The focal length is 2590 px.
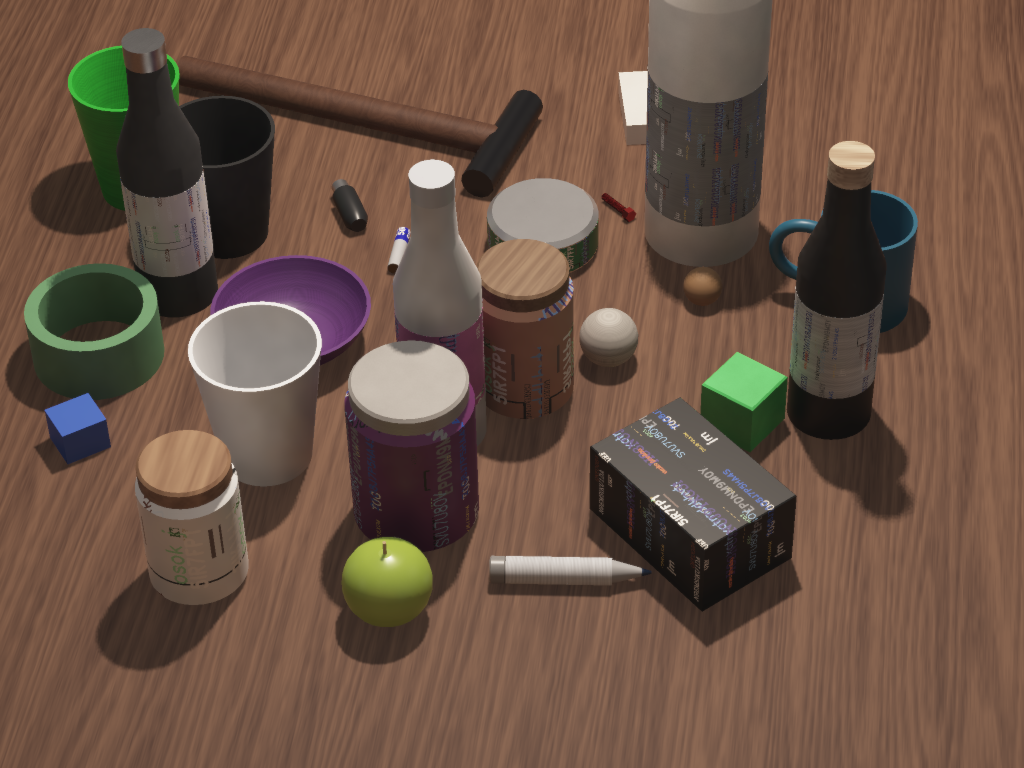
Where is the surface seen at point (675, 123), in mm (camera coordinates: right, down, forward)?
(119, -189, 1882)

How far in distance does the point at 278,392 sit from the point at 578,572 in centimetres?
23.3

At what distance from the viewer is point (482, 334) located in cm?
177.4

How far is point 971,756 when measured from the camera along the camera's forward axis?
5.312ft

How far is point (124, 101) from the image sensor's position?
203.1cm

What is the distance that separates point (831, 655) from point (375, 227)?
0.541 m

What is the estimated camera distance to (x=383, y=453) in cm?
168.7

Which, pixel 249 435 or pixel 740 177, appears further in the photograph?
pixel 740 177

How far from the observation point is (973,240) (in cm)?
198.3

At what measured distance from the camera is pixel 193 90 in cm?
214.1

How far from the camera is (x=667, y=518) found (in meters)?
1.693

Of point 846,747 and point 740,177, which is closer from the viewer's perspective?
point 846,747

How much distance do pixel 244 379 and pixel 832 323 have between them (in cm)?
41.2

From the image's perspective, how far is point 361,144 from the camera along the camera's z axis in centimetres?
208.4

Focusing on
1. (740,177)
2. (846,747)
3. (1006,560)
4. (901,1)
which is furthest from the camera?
(901,1)

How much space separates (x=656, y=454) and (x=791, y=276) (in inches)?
10.07

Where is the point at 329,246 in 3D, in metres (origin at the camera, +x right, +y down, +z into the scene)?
(-0.140, -0.106, 1.992)
